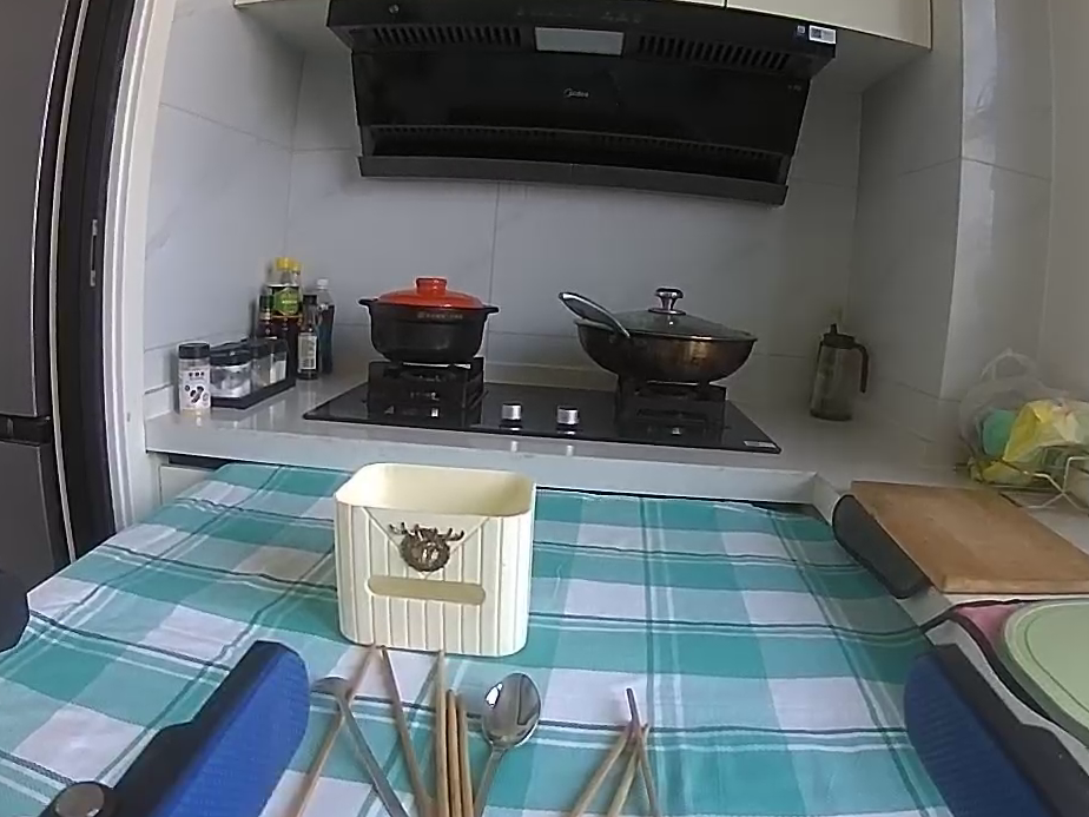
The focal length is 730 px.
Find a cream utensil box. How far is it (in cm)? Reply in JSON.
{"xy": [429, 544], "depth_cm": 54.6}
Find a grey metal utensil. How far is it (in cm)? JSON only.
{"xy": [331, 687], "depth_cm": 49.5}
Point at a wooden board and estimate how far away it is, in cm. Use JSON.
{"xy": [972, 544], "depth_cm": 67.7}
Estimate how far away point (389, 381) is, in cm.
122.3
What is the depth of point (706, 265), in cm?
152.3
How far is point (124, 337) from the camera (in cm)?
89.5
